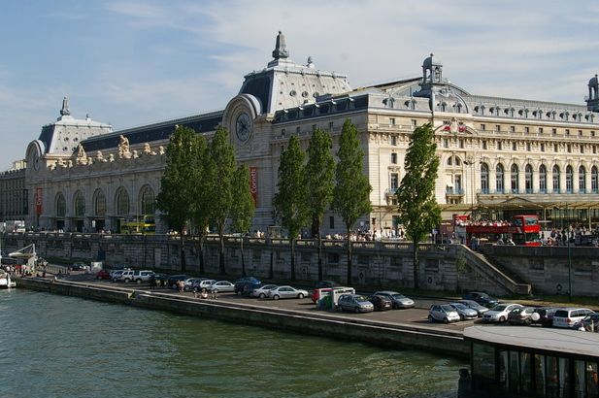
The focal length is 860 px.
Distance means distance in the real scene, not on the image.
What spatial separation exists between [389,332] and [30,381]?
17712 mm

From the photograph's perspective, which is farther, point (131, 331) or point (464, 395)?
point (131, 331)

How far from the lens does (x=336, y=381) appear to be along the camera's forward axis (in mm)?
37728

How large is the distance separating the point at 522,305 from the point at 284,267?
94.8 feet

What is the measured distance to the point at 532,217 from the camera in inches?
2656

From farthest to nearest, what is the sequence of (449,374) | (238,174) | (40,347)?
(238,174)
(40,347)
(449,374)

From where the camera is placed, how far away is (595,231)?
228ft

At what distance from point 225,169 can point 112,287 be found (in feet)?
48.4

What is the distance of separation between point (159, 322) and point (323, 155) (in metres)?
20.5

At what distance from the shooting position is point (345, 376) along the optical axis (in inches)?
1527

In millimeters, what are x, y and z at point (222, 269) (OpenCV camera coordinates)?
(-6950, 6380, 78431)

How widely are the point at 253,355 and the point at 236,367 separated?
2.68m

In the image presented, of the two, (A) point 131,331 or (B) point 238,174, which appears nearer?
(A) point 131,331

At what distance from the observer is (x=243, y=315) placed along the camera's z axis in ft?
180

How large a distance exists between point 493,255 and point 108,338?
2597cm

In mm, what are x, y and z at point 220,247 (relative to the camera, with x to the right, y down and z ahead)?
(-7109, 4346, 78239)

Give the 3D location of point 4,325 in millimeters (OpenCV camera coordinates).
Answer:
(-19819, 8509, 58321)

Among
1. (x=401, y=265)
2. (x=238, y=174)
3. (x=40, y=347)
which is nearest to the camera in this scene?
(x=40, y=347)

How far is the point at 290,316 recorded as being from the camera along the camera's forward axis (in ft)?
167

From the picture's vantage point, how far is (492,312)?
4505 centimetres

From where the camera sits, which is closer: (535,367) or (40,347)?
(535,367)

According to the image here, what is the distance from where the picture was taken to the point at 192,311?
5966 centimetres

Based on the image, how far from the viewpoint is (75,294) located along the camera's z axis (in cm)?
7623
